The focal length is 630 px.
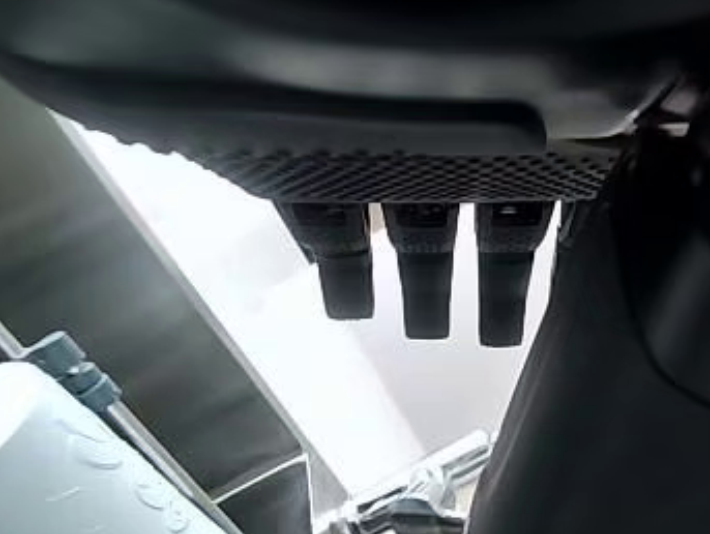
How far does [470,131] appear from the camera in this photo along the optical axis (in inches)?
2.51

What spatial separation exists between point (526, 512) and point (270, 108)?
0.165 feet

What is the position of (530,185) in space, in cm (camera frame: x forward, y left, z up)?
(8.6, -2.5, 1.1)

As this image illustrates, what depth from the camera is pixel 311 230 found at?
0.420 ft

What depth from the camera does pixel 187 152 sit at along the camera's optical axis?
77 mm

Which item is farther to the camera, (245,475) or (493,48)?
(245,475)

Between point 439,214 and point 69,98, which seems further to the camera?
point 439,214

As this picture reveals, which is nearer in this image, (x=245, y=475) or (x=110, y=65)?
(x=110, y=65)

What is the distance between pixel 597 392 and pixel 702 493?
0.046 ft

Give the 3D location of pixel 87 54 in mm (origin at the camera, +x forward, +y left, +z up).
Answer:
(61, 22, 18)

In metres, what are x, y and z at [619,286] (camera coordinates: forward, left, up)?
(0.057, -0.025, -0.002)

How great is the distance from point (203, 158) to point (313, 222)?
0.140 feet

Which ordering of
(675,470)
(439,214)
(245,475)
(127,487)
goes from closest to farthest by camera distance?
(675,470), (439,214), (127,487), (245,475)

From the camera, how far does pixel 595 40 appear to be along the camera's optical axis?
0.172 feet

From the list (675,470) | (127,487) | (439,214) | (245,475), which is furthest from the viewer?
(245,475)

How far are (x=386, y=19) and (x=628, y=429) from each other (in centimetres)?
4.3

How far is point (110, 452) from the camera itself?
0.221 m

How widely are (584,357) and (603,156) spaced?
0.090 ft

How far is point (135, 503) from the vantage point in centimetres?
22.1

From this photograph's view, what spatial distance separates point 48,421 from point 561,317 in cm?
18.4

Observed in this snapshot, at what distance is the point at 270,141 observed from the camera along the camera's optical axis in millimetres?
71

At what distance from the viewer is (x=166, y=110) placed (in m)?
0.067

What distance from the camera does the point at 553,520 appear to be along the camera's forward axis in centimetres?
6.3
